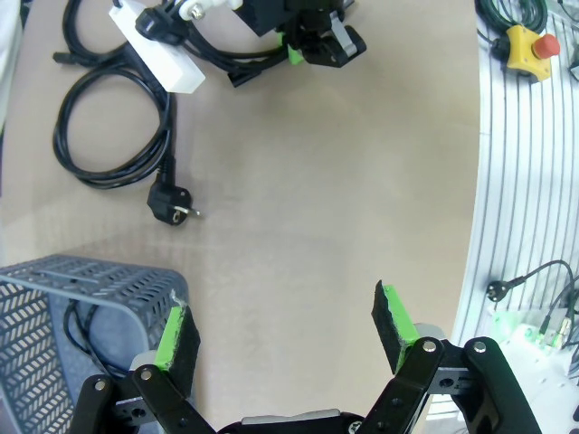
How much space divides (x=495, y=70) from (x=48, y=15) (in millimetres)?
685

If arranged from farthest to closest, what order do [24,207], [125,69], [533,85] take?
[533,85]
[24,207]
[125,69]

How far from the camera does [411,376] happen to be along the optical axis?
0.266 ft

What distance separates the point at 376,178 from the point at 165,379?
27.5 centimetres

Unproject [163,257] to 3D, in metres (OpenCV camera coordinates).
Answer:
(-0.135, 0.037, 0.329)

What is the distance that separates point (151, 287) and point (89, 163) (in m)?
0.168

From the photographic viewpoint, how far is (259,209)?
321mm

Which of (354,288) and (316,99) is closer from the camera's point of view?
(316,99)

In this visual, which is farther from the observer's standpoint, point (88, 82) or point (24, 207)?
point (24, 207)

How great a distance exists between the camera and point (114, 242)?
0.328 m

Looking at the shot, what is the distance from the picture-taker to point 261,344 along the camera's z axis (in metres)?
0.340

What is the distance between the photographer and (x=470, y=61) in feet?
0.969

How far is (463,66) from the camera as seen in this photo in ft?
0.973

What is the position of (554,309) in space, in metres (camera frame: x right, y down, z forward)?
(0.477, 0.159, 0.441)

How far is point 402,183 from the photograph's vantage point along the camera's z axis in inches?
12.41

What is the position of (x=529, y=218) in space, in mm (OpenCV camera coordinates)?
(411, -6, 459)

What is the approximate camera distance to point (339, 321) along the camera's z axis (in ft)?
1.099

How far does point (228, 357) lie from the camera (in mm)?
343

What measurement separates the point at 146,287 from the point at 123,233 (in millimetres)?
92

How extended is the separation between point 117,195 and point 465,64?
408 millimetres

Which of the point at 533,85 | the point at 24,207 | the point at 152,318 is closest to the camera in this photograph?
the point at 152,318

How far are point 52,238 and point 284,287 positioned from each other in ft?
0.957
